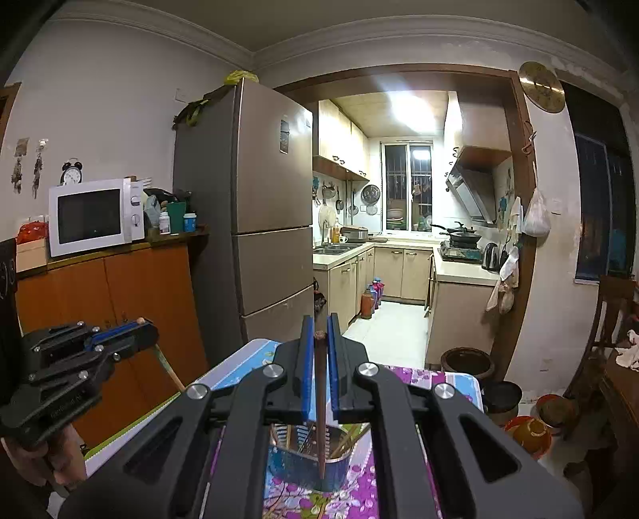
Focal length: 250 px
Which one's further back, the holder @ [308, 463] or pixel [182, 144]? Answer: pixel [182, 144]
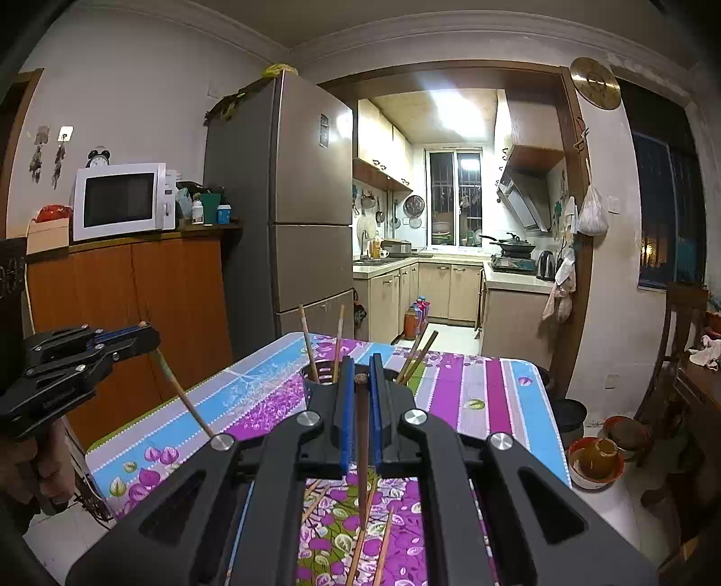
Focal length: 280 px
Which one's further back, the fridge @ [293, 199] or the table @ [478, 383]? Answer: fridge
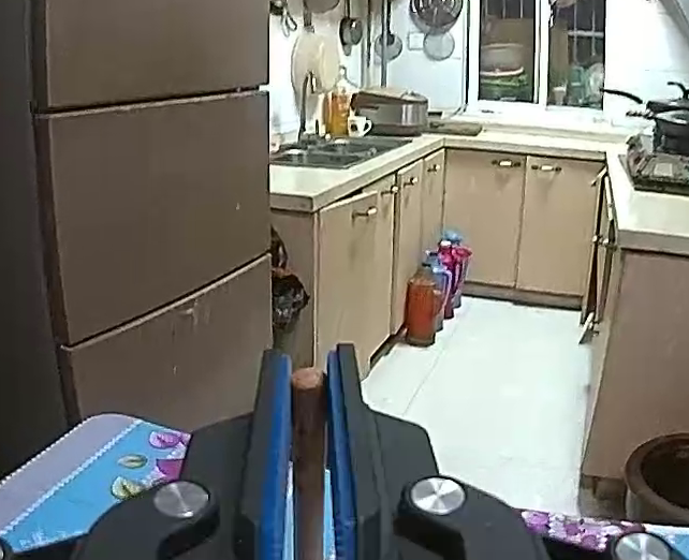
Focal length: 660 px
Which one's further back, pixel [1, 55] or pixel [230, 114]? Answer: pixel [230, 114]
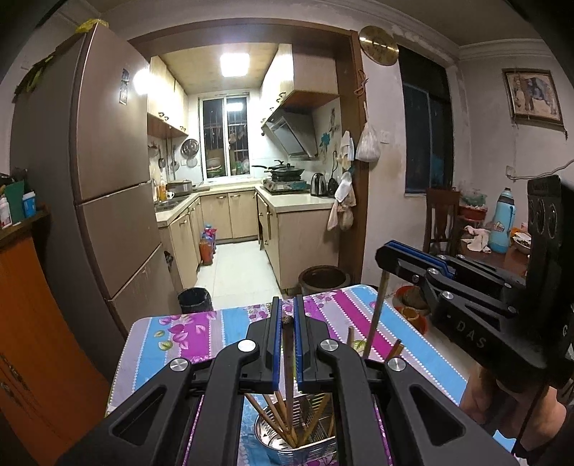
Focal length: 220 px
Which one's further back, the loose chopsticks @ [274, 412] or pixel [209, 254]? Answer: pixel [209, 254]
